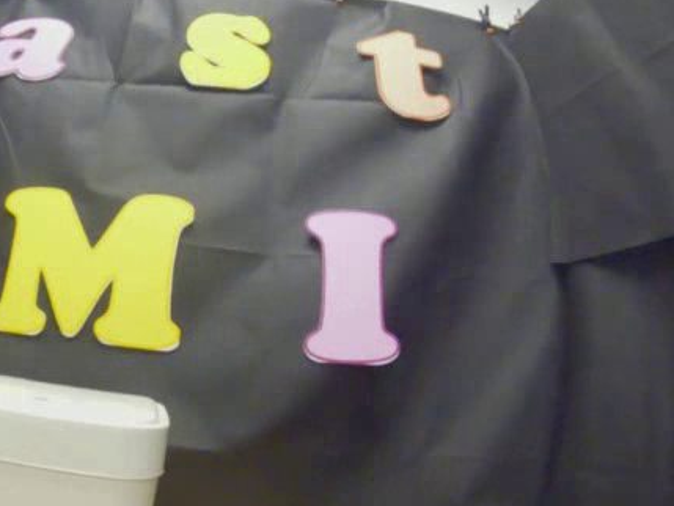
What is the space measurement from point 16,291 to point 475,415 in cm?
86.1

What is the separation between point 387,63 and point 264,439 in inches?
35.21

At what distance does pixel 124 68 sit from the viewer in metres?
0.93

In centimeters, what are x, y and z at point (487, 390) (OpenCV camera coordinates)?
(29.6, 26.6, 87.8)

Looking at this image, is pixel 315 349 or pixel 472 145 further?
pixel 472 145

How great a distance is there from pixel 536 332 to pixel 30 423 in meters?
0.88

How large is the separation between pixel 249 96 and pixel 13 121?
48.2 centimetres

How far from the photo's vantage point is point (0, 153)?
802 mm

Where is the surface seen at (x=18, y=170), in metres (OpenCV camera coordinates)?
(-0.579, -0.199, 0.800)

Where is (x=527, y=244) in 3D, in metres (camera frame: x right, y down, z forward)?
(0.395, -0.032, 0.976)

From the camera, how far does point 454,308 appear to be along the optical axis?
0.92 metres

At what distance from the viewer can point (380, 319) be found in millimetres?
860

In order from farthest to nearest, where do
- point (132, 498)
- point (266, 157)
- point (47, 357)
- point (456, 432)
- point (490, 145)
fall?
1. point (490, 145)
2. point (266, 157)
3. point (456, 432)
4. point (47, 357)
5. point (132, 498)

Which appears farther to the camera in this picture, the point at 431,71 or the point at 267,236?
the point at 431,71

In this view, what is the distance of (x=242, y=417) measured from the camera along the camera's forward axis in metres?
0.76

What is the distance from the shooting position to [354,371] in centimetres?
83.0

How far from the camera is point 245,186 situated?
0.91m

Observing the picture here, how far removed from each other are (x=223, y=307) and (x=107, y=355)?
218 mm

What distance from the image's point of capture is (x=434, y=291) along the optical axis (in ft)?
2.99

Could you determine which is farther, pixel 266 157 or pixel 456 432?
pixel 266 157

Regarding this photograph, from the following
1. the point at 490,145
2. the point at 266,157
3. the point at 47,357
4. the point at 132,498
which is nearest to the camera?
the point at 132,498

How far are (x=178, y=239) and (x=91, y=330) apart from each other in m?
0.23

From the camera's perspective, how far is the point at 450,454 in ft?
2.73
